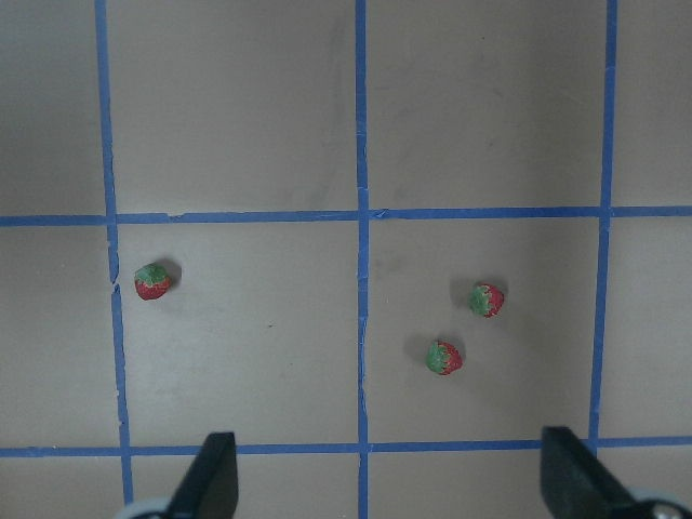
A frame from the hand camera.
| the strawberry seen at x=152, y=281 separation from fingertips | 36.3 cm |
